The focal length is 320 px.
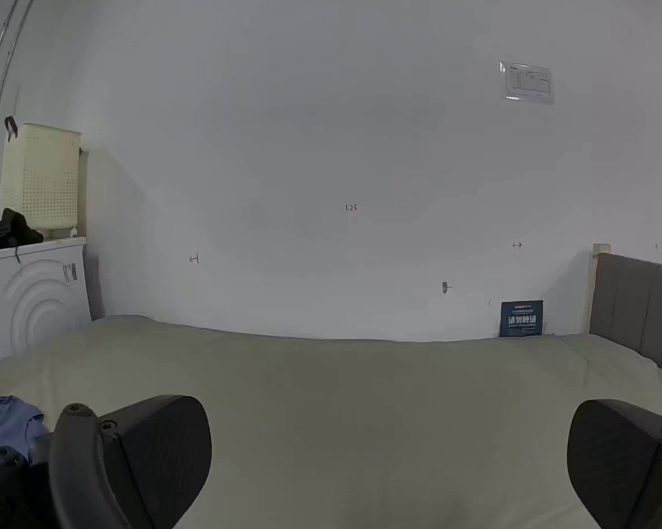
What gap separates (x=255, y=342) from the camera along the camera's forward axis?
1.115 m

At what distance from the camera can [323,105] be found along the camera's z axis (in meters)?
1.090

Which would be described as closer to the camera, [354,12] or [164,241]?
[354,12]

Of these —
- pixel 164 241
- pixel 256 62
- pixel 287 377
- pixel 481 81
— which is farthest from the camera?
pixel 164 241

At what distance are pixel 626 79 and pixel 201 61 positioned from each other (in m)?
1.890

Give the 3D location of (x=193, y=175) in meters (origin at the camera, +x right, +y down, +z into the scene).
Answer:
(-0.574, -0.351, 1.222)

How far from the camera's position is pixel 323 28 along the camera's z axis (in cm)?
104.2

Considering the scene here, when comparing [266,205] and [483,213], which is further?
[266,205]

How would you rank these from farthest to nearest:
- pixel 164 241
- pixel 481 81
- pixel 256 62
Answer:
pixel 164 241
pixel 256 62
pixel 481 81

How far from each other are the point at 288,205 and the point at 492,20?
1.111 metres

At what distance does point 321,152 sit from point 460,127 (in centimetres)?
51.7

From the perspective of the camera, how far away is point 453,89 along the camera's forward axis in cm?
99.7

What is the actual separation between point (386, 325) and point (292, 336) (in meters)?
0.367

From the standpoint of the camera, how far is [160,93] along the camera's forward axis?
1203mm

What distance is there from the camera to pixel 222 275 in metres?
1.257

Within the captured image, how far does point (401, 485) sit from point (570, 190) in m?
1.160

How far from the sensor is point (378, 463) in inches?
19.77

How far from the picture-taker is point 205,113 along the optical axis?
117.6 cm

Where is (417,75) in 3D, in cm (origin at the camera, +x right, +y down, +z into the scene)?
(29.3, -69.8, 101.3)

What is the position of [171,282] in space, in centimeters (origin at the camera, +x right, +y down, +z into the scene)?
(-69.9, 8.6, 131.0)

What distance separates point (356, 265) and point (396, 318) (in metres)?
0.247

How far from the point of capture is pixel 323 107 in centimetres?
109.1
